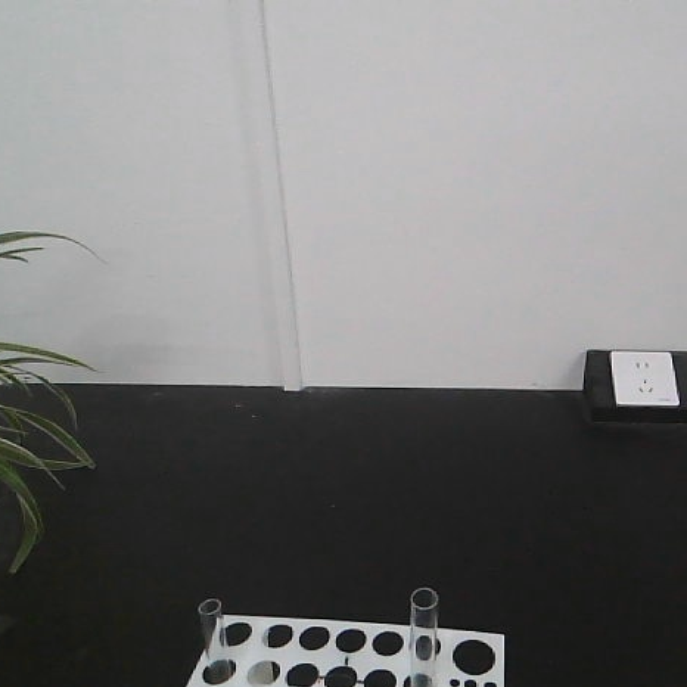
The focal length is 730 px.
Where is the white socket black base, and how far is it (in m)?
(653, 386), 0.997 m
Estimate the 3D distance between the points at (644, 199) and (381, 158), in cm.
35.3
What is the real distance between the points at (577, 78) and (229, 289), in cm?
55.1
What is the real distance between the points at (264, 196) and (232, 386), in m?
0.299
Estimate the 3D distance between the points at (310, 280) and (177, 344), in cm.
23.4
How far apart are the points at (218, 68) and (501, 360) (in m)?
0.544
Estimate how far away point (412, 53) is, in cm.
89.5
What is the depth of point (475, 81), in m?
0.904
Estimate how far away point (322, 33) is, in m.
0.892
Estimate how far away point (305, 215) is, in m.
0.982
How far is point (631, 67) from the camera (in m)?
0.898
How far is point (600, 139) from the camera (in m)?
0.930
